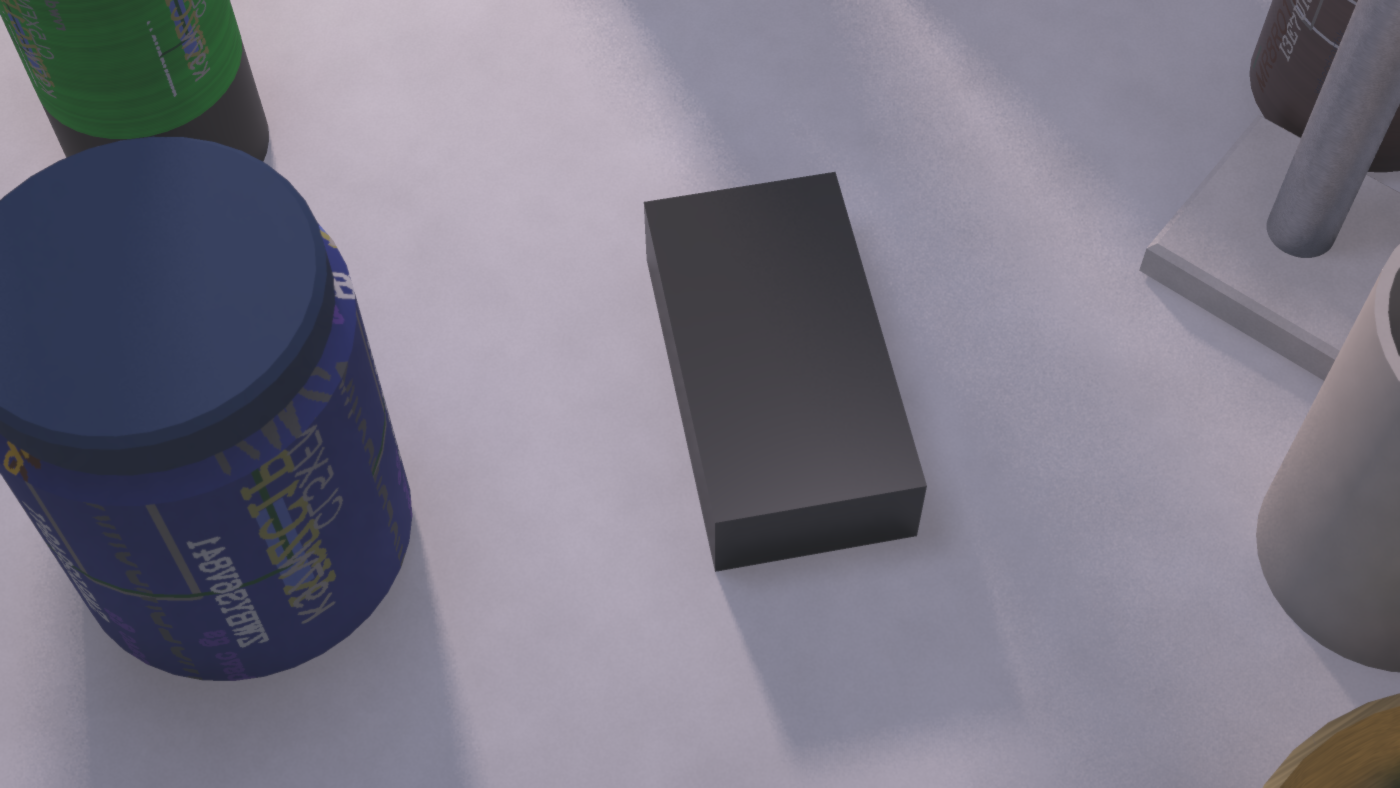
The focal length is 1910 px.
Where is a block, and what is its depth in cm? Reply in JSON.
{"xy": [781, 372], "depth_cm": 50.9}
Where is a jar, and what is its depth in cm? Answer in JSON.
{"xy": [195, 407], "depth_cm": 39.6}
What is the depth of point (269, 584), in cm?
45.1
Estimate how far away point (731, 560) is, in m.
0.506
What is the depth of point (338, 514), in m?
0.451
